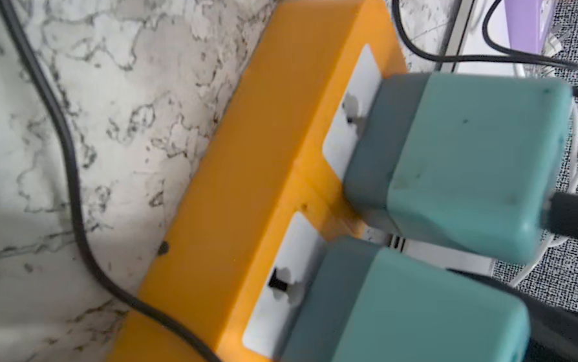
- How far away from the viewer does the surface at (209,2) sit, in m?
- ~0.108 m
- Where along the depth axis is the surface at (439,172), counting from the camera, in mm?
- ~117 mm
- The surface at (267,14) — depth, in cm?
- ~12.8 cm
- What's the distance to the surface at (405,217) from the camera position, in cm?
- ~12.0 cm
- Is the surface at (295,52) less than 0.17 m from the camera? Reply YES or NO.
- YES
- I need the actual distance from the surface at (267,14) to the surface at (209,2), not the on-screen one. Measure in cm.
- ~2.4 cm
